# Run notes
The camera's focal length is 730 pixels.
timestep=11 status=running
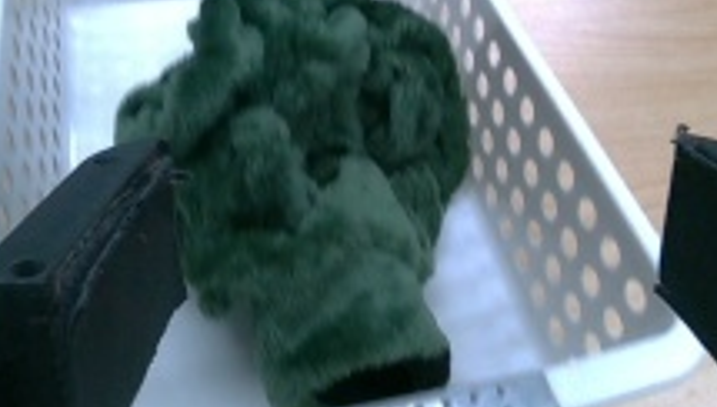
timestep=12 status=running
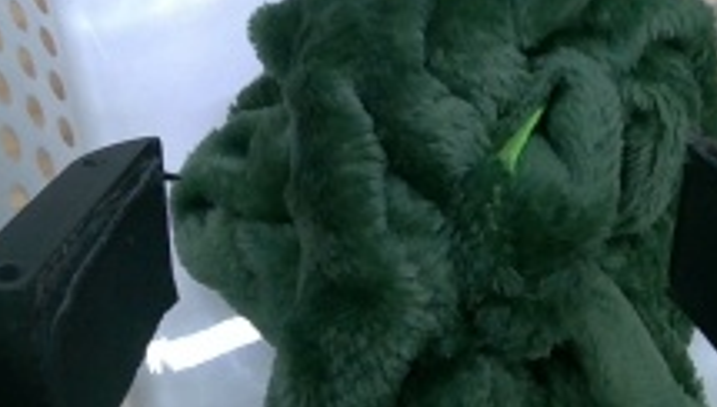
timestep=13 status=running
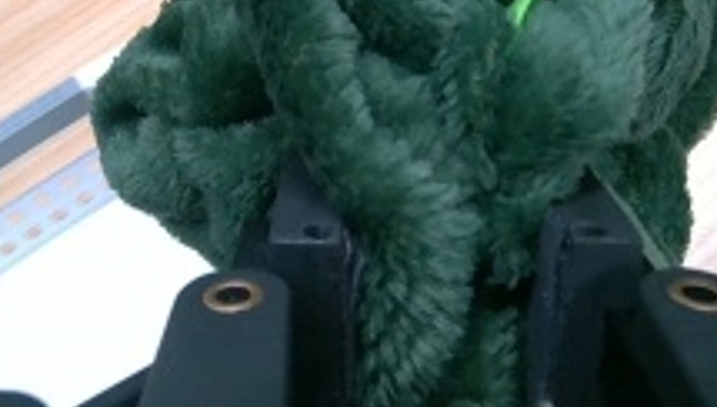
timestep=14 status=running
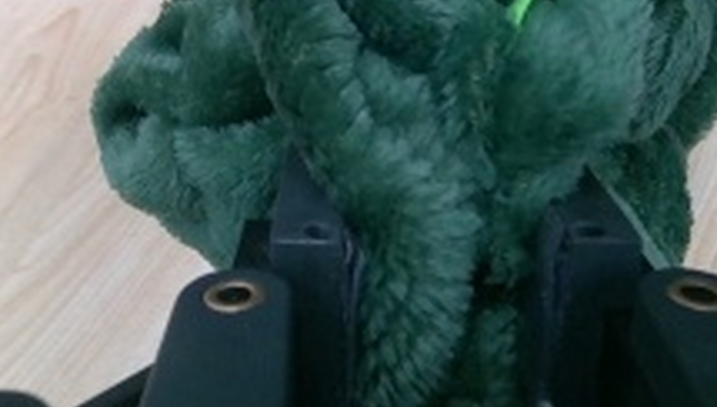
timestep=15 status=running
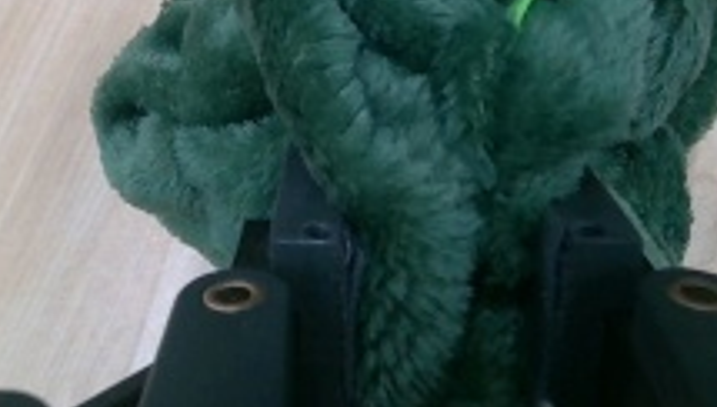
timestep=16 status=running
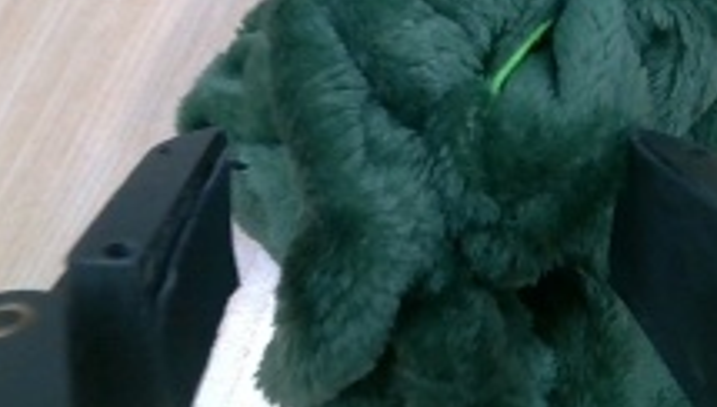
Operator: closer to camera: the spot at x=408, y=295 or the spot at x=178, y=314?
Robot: the spot at x=178, y=314
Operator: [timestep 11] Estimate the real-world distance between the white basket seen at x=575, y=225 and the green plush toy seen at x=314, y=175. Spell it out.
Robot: eight centimetres
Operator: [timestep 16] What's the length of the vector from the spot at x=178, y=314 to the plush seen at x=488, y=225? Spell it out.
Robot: four centimetres
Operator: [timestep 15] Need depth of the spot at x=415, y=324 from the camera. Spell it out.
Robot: eight centimetres
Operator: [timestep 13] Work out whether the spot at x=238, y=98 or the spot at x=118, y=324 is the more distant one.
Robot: the spot at x=118, y=324
